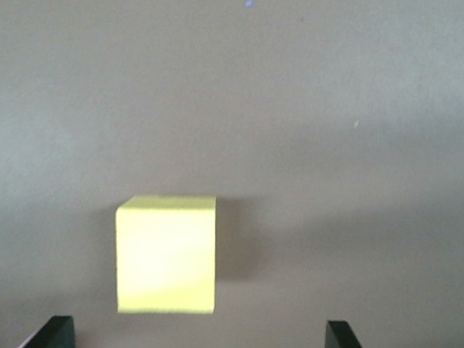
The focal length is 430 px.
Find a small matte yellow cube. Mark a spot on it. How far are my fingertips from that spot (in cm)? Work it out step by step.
Where the fingertips would meet: pixel (200, 342), depth ≈ 16.4 cm
Small matte yellow cube: pixel (165, 234), depth ≈ 26.0 cm
Forward = object depth - fingertip depth = 26.0 - 16.4 = 9.6 cm
Right of the fingertips ≈ -2.7 cm
Down from the fingertips ≈ -3.0 cm
Total distance = √(forward² + right² + down²) = √(9.6² + (-2.7)² + (-3.0)²) = 10.4 cm
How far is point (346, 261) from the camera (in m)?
0.325
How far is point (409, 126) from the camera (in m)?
0.316
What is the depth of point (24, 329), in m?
0.326
